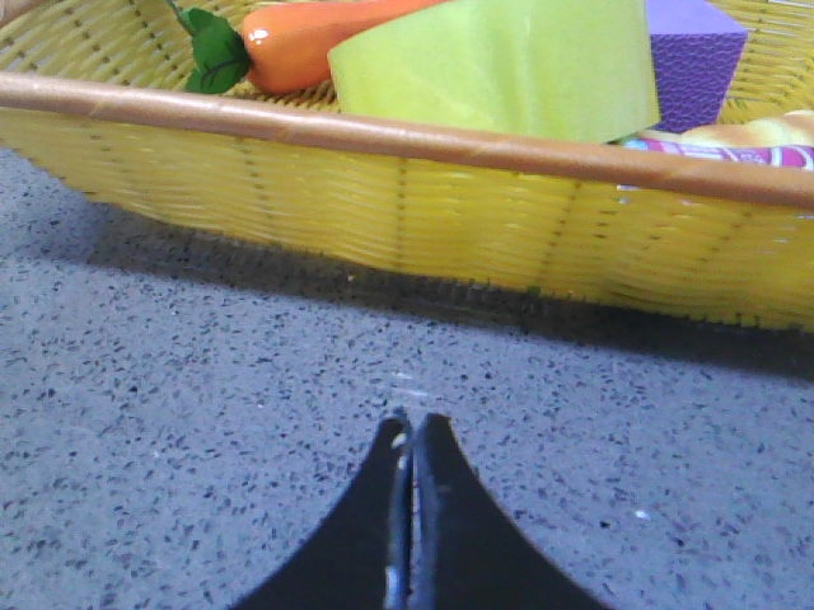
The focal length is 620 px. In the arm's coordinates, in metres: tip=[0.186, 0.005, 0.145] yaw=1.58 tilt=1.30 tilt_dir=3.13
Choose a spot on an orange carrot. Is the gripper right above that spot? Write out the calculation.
Orange carrot: pixel (289, 37)
Spot straight below the gripper: (405, 582)
Gap right in the image ~ -0.056 m
Gap up in the image ~ 0.248 m
Image right, in the arm's axes = (cos(yaw), sin(yaw)) = (cos(1.58), sin(1.58)) = (-0.009, 1.000)
Image up, in the arm's axes = (-sin(yaw), cos(yaw)) = (-1.000, -0.009)
Move = gap right * image right + gap up * image up = -0.056 * (-0.009, 1.000) + 0.248 * (-1.000, -0.009) = (-0.247, -0.058) m
Goal = tip + move = (0.186, 0.005) + (-0.247, -0.058) = (-0.061, -0.053) m
Distance to move = sqrt((-0.247)**2 + (-0.058)**2) = 0.254 m
Lined up (within 0.02 m)? 0.254 >= 0.02, so no
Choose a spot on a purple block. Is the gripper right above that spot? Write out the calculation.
Purple block: pixel (696, 41)
Spot straight below the gripper: (405, 582)
Gap right in the image ~ 0.130 m
Gap up in the image ~ 0.212 m
Image right, in the arm's axes = (cos(yaw), sin(yaw)) = (cos(1.58), sin(1.58)) = (-0.009, 1.000)
Image up, in the arm's axes = (-sin(yaw), cos(yaw)) = (-1.000, -0.009)
Move = gap right * image right + gap up * image up = 0.130 * (-0.009, 1.000) + 0.212 * (-1.000, -0.009) = (-0.213, 0.128) m
Goal = tip + move = (0.186, 0.005) + (-0.213, 0.128) = (-0.027, 0.133) m
Distance to move = sqrt((-0.213)**2 + 0.128**2) = 0.249 m
Lined up (within 0.02 m)? 0.249 >= 0.02, so no
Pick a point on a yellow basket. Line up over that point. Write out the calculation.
Yellow basket: pixel (594, 223)
Spot straight below the gripper: (405, 582)
Gap right in the image ~ 0.052 m
Gap up in the image ~ 0.075 m
Image right, in the arm's axes = (cos(yaw), sin(yaw)) = (cos(1.58), sin(1.58)) = (-0.009, 1.000)
Image up, in the arm's axes = (-sin(yaw), cos(yaw)) = (-1.000, -0.009)
Move = gap right * image right + gap up * image up = 0.052 * (-0.009, 1.000) + 0.075 * (-1.000, -0.009) = (-0.075, 0.051) m
Goal = tip + move = (0.186, 0.005) + (-0.075, 0.051) = (0.111, 0.056) m
Distance to move = sqrt((-0.075)**2 + 0.051**2) = 0.091 m
Lined up before moving (within 0.02 m)? 0.091 >= 0.02, so no
